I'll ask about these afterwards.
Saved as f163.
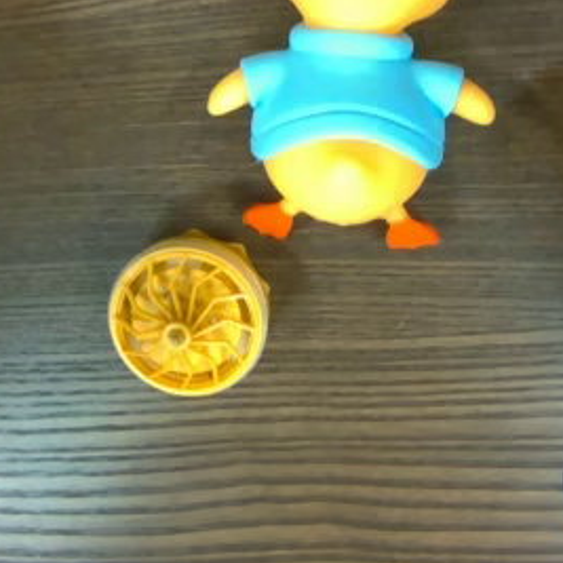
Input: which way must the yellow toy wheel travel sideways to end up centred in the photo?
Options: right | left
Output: right
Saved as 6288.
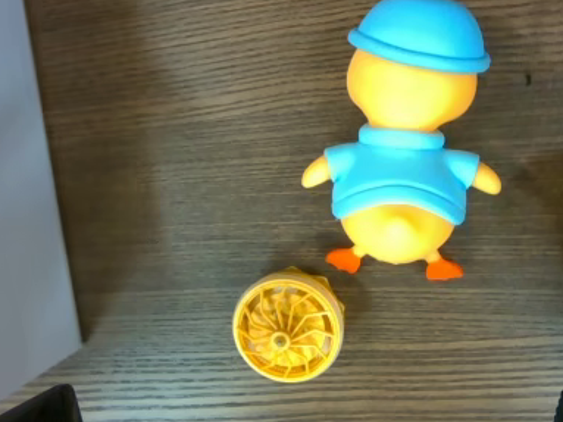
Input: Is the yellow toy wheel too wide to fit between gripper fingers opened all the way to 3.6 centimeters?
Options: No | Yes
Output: Yes
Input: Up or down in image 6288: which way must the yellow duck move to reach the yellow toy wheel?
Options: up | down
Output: down
